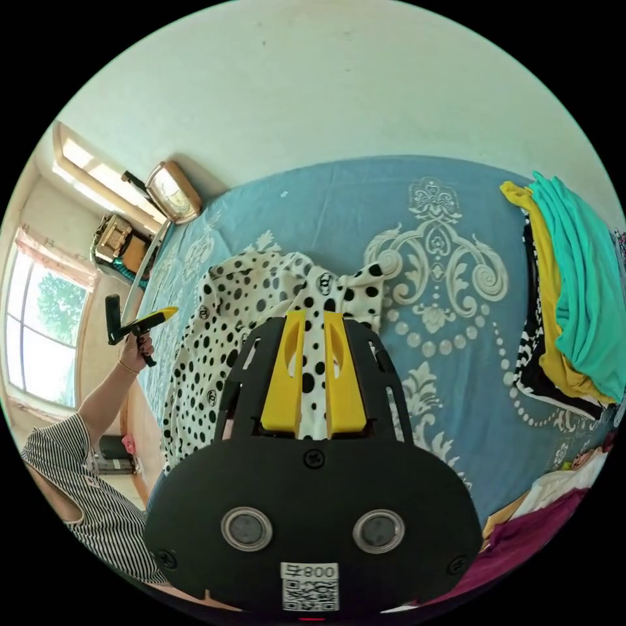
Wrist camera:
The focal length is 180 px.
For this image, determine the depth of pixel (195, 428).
48.3 centimetres
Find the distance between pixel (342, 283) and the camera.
37.0 centimetres
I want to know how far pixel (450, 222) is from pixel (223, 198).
118.5 centimetres
